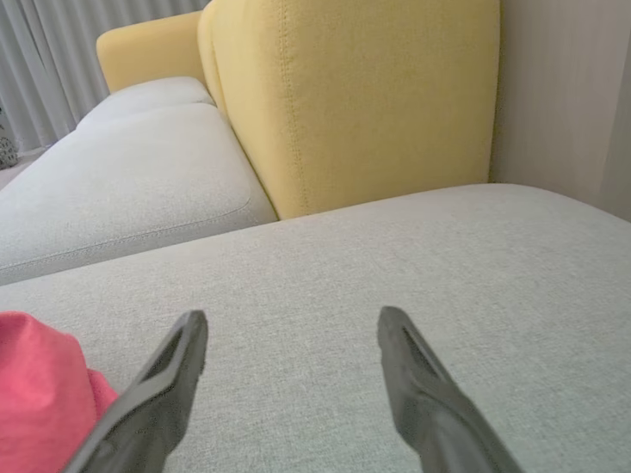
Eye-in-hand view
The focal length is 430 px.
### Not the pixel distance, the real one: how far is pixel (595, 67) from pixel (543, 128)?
0.092 meters

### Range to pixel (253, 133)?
0.781 meters

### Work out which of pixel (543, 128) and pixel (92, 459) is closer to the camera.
Pixel (92, 459)

